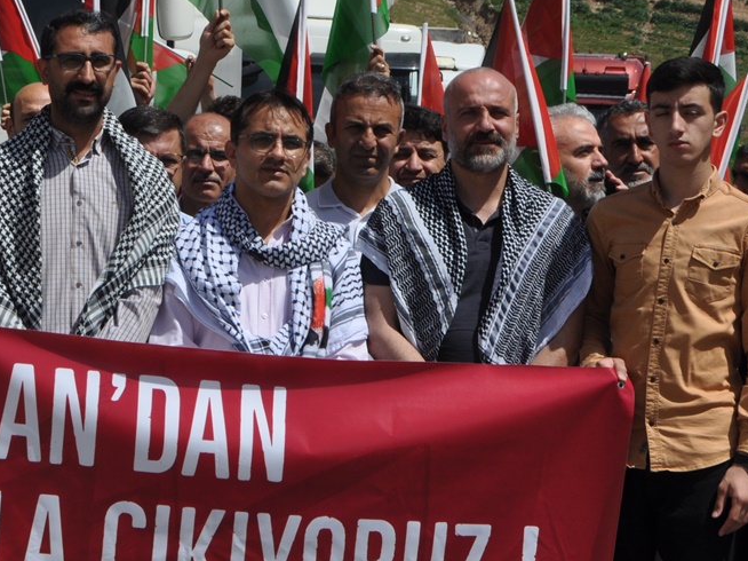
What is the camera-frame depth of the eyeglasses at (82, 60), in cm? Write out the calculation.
Edge pixels: (55, 61), (114, 61)
Real span across the view: about 13.5 cm
Span in the image = 114 - 55 = 59 px
Focal length: about 3240 px
Distance from the camera = focal length * real span / span in the image = 3240 * 13.5 / 59 = 741.4 cm
